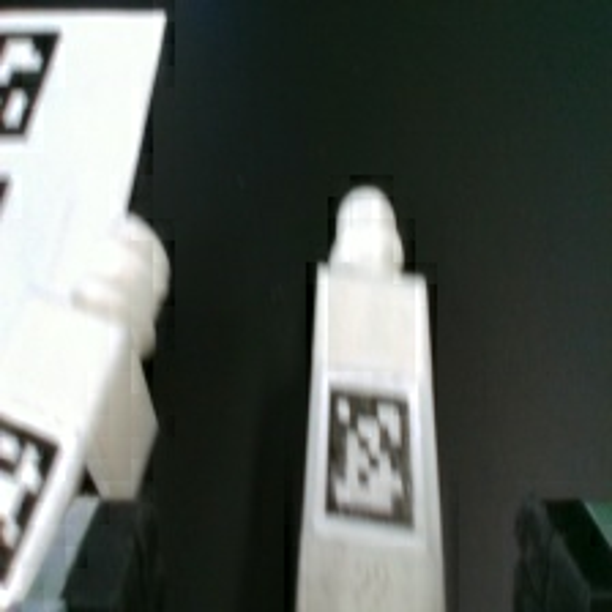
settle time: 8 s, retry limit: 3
Which one is farther, camera-wise: pixel (28, 515) or pixel (269, 200)?
Pixel (269, 200) is further.
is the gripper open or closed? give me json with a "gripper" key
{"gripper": "open"}
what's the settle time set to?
8 s
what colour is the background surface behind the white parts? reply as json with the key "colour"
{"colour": "black"}
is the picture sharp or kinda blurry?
kinda blurry
